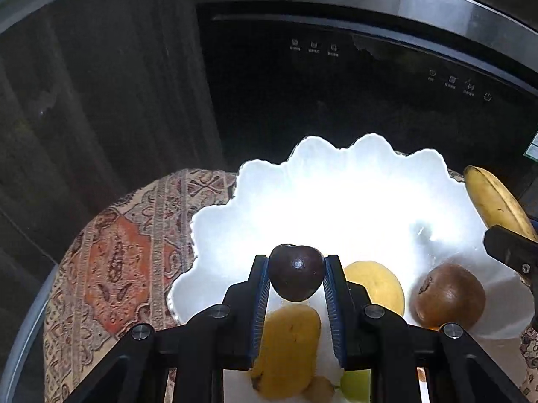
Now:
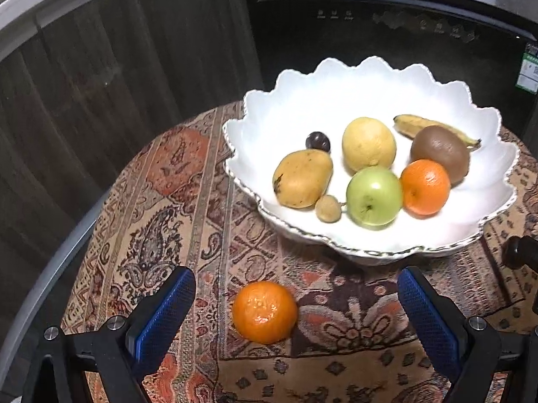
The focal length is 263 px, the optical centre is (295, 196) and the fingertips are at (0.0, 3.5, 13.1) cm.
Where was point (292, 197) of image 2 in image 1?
[277, 396]
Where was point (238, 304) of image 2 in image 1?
out of view
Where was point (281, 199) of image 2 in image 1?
[262, 396]
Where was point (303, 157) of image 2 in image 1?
[286, 336]
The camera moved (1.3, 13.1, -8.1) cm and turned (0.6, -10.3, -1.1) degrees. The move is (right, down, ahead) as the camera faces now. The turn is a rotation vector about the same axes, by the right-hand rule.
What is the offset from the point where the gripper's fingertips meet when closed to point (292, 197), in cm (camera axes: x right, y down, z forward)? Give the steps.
Same point in image 1: (277, 396)
Lens distortion: too large to triangulate
Estimated depth: about 21.5 cm
Right of the camera = (x - centre x) * depth / focal length = (292 - 295) * 21.5 / 263 = -0.2 cm
Down from the camera = (y - centre y) * depth / focal length = (197 - 196) * 21.5 / 263 = 0.1 cm
From the fingertips = (right, down, depth) - fingertips = (-0.2, 0.1, 21.5) - (0.0, 3.5, 13.1) = (-0.2, -3.4, 8.4) cm
Would the fingertips close on that exact spot? no
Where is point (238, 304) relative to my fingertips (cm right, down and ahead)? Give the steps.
Same point in image 1: out of view, so can't triangulate
Estimated depth: about 16.4 cm
Right of the camera: about -3.9 cm
Down from the camera: about 7.3 cm
From the fingertips = (right, down, depth) - fingertips = (-3.9, 7.3, 16.4) - (0.0, 3.5, 13.1) = (-3.9, 3.8, 3.3) cm
Would the fingertips close on that exact spot? no
